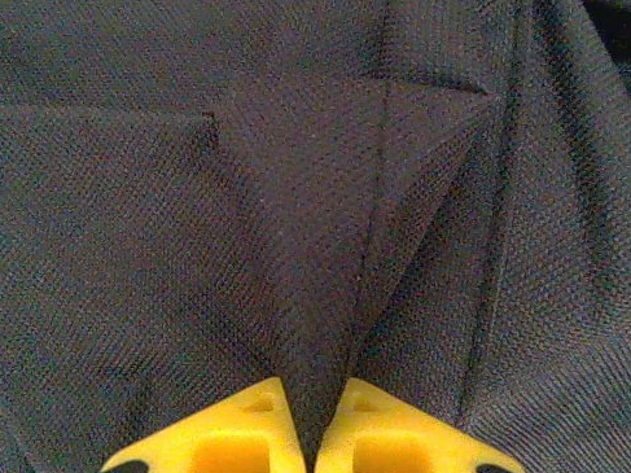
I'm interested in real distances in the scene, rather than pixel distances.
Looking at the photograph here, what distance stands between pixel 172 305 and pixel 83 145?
43 mm

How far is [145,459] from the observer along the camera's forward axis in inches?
2.56

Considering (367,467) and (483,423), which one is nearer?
(367,467)

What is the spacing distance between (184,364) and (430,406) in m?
0.06

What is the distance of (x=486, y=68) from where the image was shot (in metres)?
0.11

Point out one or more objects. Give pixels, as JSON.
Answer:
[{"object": "student bag", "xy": [97, 232]}]

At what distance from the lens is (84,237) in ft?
0.40

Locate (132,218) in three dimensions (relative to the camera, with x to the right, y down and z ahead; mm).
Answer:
(-43, -4, 120)

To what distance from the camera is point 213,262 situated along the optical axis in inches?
4.74

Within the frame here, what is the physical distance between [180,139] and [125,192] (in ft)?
0.06

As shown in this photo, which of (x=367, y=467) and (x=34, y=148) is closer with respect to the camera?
(x=367, y=467)

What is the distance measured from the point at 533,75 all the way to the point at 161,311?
0.10m

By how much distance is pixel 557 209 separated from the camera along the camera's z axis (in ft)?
0.37

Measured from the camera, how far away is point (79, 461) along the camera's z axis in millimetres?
121

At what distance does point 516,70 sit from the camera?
11.2 cm

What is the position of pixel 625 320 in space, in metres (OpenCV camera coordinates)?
(0.064, 0.017, 0.106)

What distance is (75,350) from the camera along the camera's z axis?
0.12 metres
